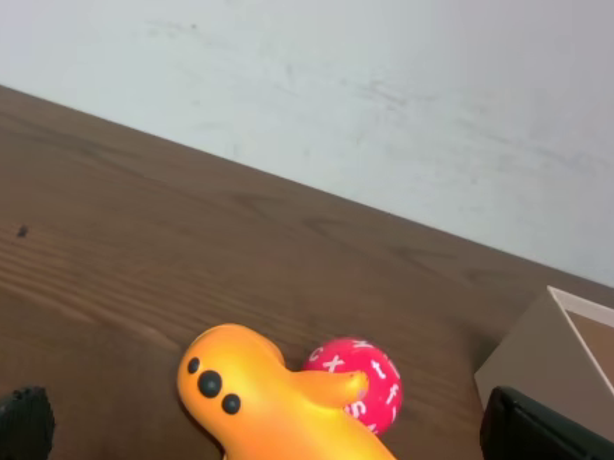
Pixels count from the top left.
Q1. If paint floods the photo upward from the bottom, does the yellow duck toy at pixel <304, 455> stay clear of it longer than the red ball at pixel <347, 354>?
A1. no

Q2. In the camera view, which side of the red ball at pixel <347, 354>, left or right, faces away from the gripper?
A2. right

